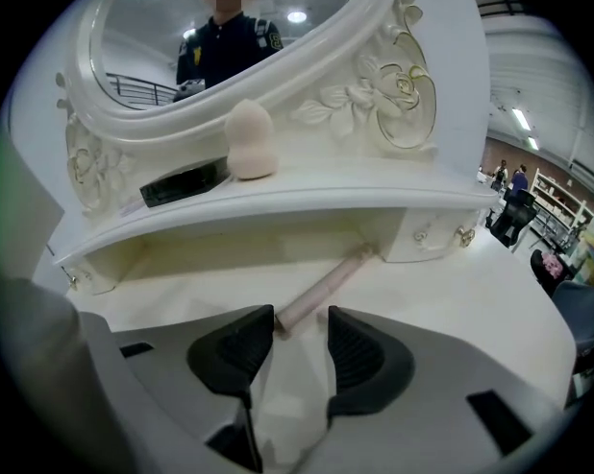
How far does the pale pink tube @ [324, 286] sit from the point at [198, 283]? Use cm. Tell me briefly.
13.3 cm or so.

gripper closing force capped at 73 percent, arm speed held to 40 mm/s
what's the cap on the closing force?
73 percent

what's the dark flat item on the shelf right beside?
a beige makeup sponge

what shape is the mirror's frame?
rounded, like an oval

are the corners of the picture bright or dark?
dark, nearly black

